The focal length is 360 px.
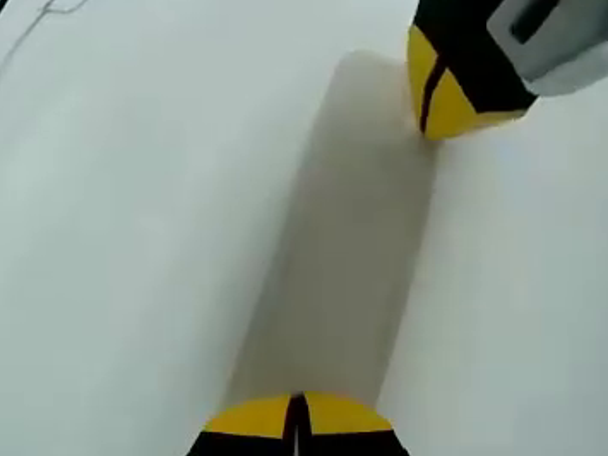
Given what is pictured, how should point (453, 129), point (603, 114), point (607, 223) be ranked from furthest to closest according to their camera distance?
1. point (603, 114)
2. point (607, 223)
3. point (453, 129)

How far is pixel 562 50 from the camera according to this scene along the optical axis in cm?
6.0

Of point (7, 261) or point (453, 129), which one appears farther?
point (7, 261)

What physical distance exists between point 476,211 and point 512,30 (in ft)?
0.37

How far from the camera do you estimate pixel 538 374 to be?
0.493 ft

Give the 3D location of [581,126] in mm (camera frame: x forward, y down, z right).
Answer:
(194, -73, 197)

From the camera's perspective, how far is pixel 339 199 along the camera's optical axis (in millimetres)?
167

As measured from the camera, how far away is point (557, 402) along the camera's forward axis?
14.6 cm

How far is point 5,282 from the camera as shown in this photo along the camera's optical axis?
14.6cm

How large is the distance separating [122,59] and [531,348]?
11.16 inches

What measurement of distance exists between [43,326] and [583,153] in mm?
337

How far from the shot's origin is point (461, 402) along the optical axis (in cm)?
14.5

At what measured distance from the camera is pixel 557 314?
159 millimetres

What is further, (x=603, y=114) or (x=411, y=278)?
(x=603, y=114)

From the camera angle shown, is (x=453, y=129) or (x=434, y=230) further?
(x=434, y=230)

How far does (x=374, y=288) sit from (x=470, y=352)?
57 mm

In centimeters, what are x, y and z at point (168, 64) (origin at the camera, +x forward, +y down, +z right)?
(18.3, -9.4, -7.8)

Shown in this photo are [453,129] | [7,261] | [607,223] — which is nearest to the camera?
[453,129]

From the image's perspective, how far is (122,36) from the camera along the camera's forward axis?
188 millimetres

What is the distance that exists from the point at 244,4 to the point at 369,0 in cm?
8.2

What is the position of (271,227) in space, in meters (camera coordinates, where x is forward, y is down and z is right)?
(0.162, 0.000, -0.015)

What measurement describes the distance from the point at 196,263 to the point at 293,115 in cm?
8.7

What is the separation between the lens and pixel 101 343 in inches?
5.65
